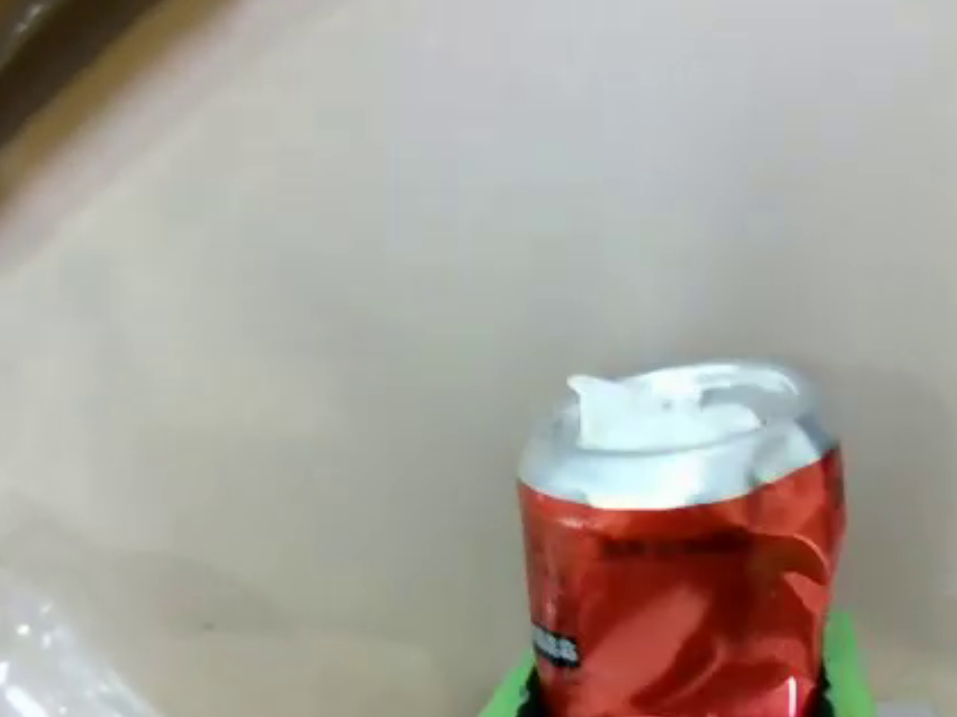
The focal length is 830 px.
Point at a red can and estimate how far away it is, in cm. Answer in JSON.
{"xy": [679, 486], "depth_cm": 10.9}
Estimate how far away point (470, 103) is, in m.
0.151
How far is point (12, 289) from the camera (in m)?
0.169
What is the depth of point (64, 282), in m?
0.167
